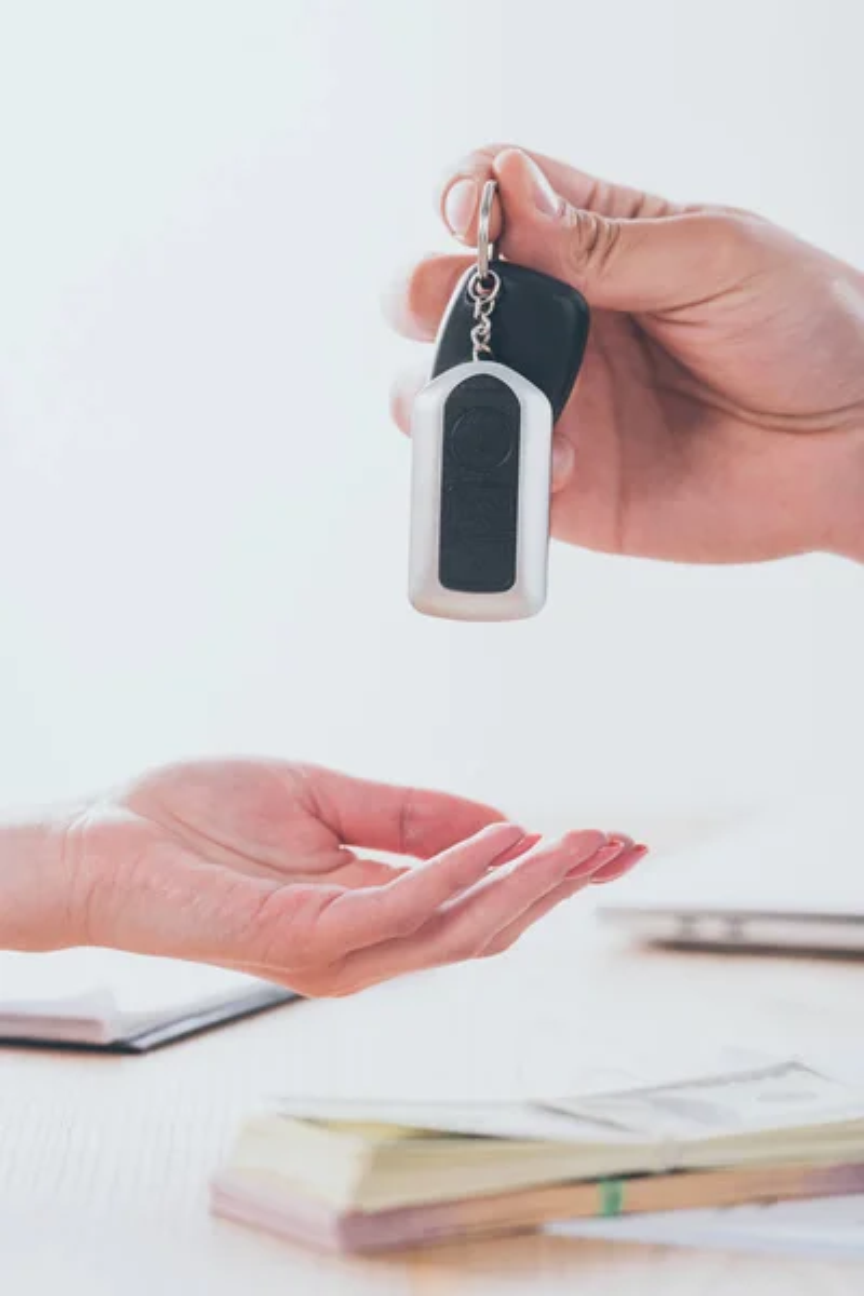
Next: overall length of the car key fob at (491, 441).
9.8 centimetres.

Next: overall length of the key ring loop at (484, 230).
2.4 centimetres.

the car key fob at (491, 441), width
3.0 centimetres.

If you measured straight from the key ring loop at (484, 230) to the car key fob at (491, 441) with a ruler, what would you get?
6.9 centimetres.

